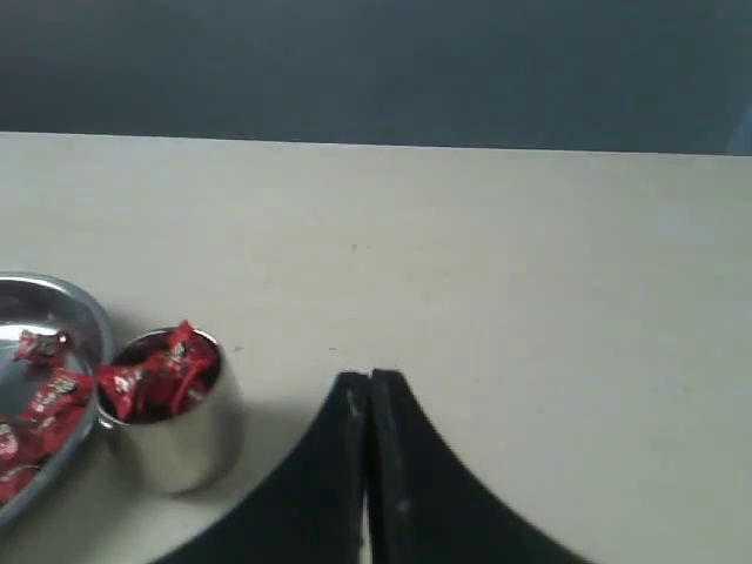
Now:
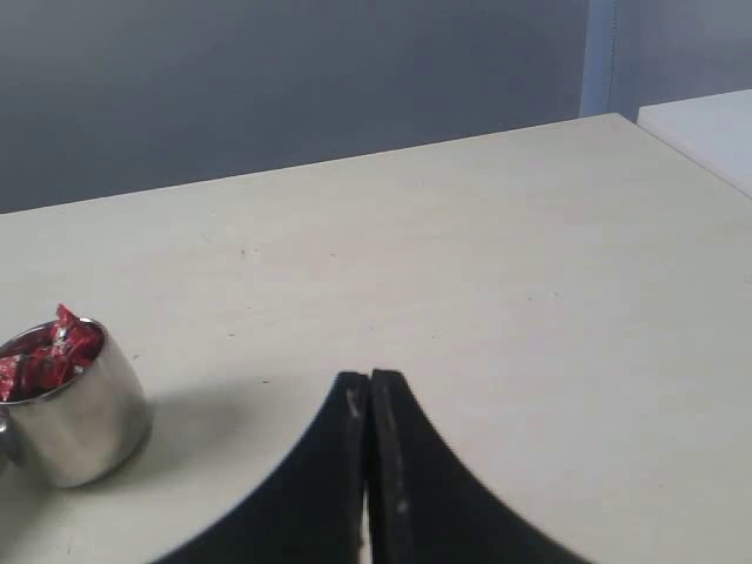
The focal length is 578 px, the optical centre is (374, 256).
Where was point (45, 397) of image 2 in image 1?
[161, 425]
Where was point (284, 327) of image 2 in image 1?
[384, 351]
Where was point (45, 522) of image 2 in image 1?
[139, 522]
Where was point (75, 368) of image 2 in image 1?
[190, 392]
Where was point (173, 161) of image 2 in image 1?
[281, 101]
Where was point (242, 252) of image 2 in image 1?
[347, 244]
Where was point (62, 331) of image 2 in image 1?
[182, 348]
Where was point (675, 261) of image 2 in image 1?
out of view
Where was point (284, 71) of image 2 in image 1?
[415, 27]
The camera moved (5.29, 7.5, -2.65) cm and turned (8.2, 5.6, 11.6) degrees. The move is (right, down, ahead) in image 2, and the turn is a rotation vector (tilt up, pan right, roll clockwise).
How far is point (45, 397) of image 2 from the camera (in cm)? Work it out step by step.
Same point in image 1: (161, 425)
Lens distortion: small
Corrected for the turn = (161, 425) rotated by (-8.2, -5.6, -11.6) degrees = (131, 579)
Disparity in y = 579 - 397 = 182 px
Pixels from centre = 579 - 256 = 323 px
Depth = (focal length × move down - pixels from centre × move ahead) / disparity = (578 × 7.5 - 323 × (-2.65)) / 182 = (4335 - (-855.95)) / 182 = 5190.95 / 182 = 28.5 cm
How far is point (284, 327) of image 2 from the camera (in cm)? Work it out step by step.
Same point in image 1: (384, 351)
Lens distortion: small
Corrected for the turn = (384, 351) rotated by (-8.2, -5.6, -11.6) degrees = (355, 440)
Disparity in y = 440 - 327 = 113 px
Pixels from centre = 440 - 256 = 184 px
Depth = (focal length × move down - pixels from centre × move ahead) / disparity = (578 × 7.5 - 184 × (-2.65)) / 113 = (4335 - (-487.6)) / 113 = 4822.6 / 113 = 42.7 cm
